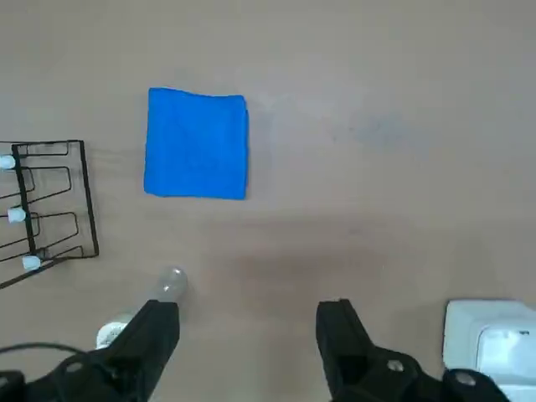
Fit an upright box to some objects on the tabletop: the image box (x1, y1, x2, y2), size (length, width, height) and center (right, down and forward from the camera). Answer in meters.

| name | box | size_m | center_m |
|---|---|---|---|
| blue folded cloth | [144, 88, 249, 199] | [0.190, 0.186, 0.019] | [-0.128, -0.098, 0.592] |

